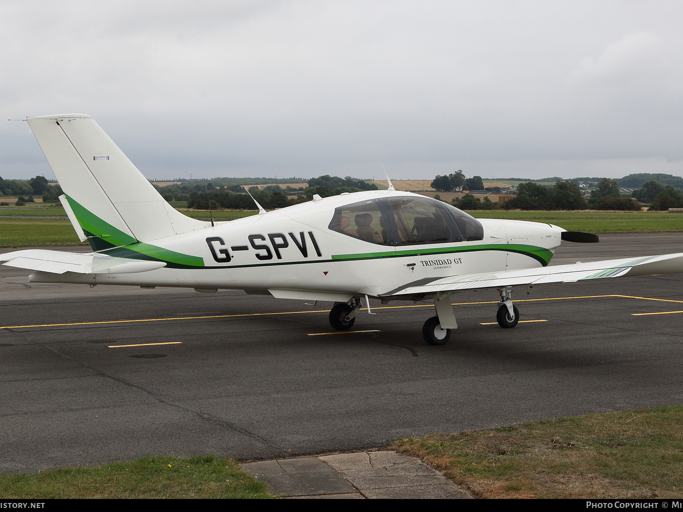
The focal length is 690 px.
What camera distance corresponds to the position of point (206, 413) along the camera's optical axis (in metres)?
8.11

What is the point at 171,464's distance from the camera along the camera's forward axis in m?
6.12

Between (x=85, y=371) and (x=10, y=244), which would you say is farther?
(x=10, y=244)

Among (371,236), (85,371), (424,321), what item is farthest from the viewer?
(424,321)

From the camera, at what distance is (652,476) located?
559cm

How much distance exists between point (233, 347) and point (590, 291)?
11.9m

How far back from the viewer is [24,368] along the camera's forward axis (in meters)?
10.3

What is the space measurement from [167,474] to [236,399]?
2943 millimetres

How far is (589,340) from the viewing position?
12621mm

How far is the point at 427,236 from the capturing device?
1243 centimetres

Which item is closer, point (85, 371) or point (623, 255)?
point (85, 371)

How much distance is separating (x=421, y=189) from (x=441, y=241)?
22.9 feet

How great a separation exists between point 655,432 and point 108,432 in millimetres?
5654

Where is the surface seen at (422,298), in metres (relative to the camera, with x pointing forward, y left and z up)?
(12.15, -1.42, -0.75)

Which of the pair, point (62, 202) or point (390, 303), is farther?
point (390, 303)

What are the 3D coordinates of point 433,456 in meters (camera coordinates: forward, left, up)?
(6.35, -0.84, -1.84)

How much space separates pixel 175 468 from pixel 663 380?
6.98m

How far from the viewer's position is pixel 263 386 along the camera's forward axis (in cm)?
941

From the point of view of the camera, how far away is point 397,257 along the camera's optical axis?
1211cm

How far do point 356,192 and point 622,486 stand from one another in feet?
27.4

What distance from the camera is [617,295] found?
750 inches

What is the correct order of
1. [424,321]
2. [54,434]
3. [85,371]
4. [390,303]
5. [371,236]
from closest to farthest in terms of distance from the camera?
[54,434], [85,371], [371,236], [424,321], [390,303]

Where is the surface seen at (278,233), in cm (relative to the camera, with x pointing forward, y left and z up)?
(1157, 105, 38)
